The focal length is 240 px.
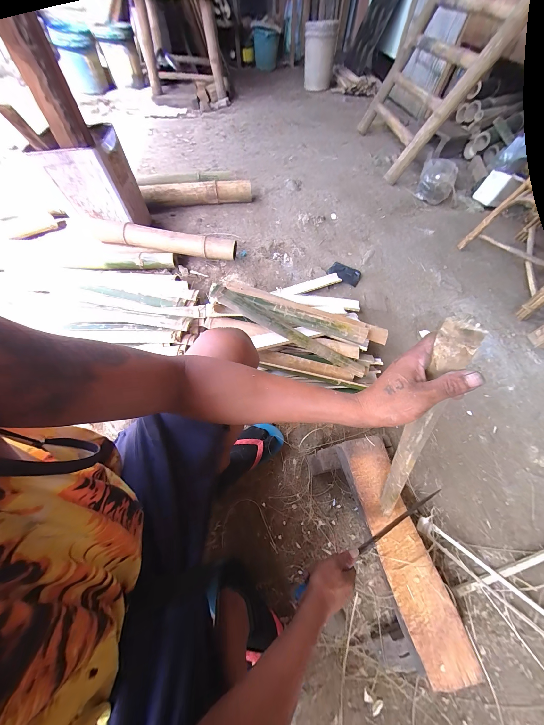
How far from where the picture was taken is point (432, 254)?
43.63 inches

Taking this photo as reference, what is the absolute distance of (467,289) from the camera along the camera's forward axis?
100.3cm

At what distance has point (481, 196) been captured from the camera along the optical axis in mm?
1307

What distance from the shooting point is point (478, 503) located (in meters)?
0.659

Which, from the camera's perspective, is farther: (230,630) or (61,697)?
(230,630)

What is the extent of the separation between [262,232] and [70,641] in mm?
1341

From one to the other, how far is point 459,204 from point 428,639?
1874mm

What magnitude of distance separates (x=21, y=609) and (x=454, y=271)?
4.768ft

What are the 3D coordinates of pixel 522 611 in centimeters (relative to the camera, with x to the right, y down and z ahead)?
(58.6, 58.2, 55.1)

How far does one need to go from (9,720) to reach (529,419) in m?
1.145

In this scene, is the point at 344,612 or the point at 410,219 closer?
the point at 344,612

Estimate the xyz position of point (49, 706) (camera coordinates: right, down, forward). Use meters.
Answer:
(-0.164, 0.254, 0.174)

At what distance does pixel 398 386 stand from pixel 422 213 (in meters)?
1.575

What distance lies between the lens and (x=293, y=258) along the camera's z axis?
1.067m

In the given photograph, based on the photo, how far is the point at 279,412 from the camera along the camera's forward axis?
0.294 meters

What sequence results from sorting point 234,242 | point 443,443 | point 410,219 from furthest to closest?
point 410,219 > point 234,242 > point 443,443

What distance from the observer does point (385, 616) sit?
0.546 m

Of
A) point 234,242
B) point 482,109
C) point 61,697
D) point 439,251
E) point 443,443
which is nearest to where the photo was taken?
point 61,697

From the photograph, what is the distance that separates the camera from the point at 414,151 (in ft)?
4.412

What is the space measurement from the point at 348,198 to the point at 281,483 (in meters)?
1.479

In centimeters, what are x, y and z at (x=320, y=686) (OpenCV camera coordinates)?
(10.3, 68.4, 49.7)

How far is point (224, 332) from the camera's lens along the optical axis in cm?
36.8

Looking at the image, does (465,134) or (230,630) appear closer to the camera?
(230,630)
